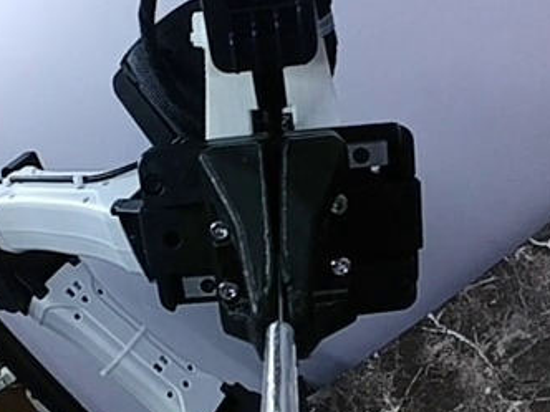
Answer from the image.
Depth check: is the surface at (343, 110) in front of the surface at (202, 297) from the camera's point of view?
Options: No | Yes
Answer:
No
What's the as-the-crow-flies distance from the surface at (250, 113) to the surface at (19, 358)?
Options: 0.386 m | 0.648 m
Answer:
0.648 m
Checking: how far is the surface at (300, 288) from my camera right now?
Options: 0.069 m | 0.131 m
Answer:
0.131 m
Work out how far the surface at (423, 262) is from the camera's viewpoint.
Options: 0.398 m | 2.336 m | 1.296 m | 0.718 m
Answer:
0.718 m
